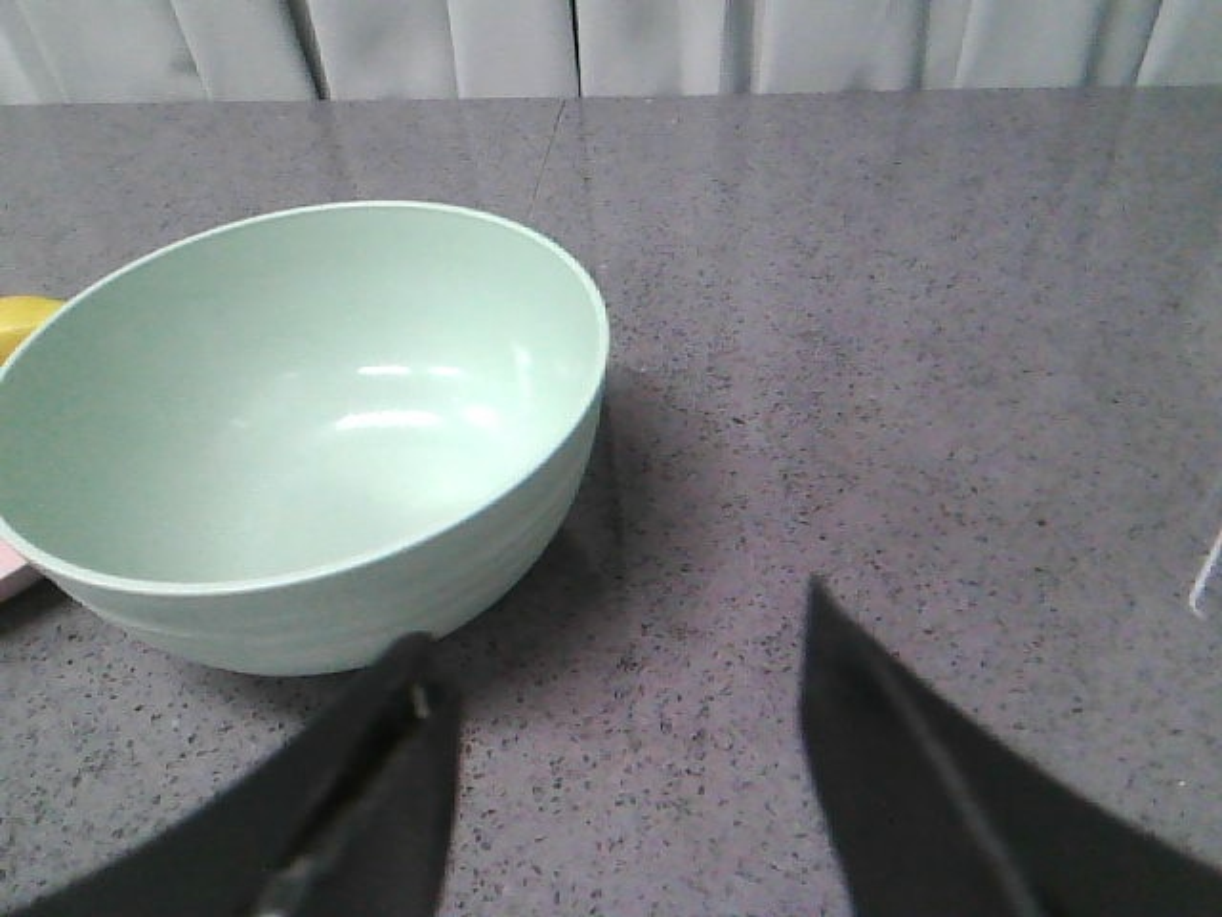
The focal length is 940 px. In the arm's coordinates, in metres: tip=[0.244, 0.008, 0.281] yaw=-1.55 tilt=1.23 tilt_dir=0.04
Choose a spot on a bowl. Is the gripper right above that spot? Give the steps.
Bowl: at (298, 438)
Spot straight below the gripper: below the image
Error right in the image ≈ -0.144 m
Error up in the image ≈ 0.232 m
Image right, in the arm's axes = (cos(yaw), sin(yaw)) = (cos(-1.55), sin(-1.55)) = (0.021, -1.000)
Image up, in the arm's axes = (-sin(yaw), cos(yaw)) = (1.000, 0.021)
Move = error right × image right + error up × image up = -0.144 × (0.021, -1.000) + 0.232 × (1.000, 0.021) = (0.229, 0.149) m
New position = tip + move = (0.244, 0.008) + (0.229, 0.149) = (0.473, 0.157) m
Distance to move = √(0.229² + 0.149²) = 0.273 m
Lined up (within 0.02 m)? 0.273 ≥ 0.02, so no
